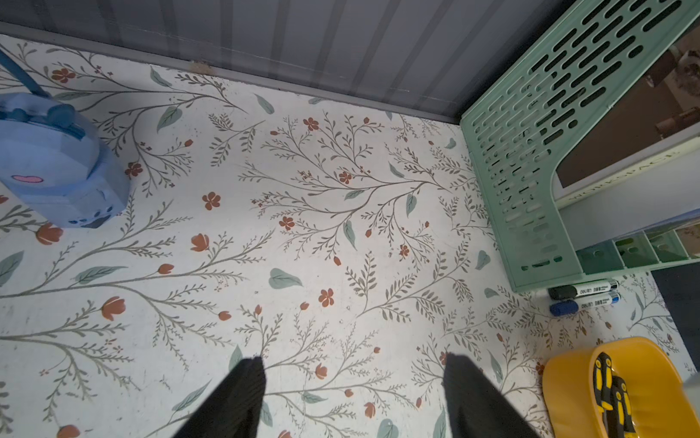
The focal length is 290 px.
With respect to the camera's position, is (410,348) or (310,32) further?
(310,32)

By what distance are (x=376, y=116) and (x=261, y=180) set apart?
0.18 metres

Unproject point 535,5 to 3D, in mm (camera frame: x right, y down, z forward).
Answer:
(211, -227, 319)

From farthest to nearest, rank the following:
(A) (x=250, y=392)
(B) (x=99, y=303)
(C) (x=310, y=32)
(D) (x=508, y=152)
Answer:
1. (D) (x=508, y=152)
2. (C) (x=310, y=32)
3. (B) (x=99, y=303)
4. (A) (x=250, y=392)

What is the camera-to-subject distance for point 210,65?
0.34 m

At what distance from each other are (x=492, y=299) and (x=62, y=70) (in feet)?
1.64

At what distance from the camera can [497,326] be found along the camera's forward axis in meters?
0.35

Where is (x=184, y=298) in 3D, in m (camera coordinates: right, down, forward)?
(-0.136, 0.061, 0.239)

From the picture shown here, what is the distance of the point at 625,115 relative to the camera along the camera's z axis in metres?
0.26

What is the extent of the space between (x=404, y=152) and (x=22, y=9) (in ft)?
1.38

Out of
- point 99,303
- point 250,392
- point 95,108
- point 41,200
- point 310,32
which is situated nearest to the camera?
point 250,392

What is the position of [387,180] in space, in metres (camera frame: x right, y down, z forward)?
(0.047, -0.046, 0.360)

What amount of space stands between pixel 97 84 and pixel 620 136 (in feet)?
1.62

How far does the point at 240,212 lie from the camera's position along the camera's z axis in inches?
11.01

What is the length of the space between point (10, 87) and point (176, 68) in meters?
0.13

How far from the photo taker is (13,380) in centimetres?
19.0

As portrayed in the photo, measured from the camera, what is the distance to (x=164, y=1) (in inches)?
10.96

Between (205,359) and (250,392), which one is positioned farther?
(205,359)

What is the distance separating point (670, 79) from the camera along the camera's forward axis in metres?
0.23

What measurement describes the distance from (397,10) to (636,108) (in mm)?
245

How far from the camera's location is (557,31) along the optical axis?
0.31 m

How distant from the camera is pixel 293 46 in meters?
0.34

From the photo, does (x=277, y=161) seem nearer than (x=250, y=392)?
No
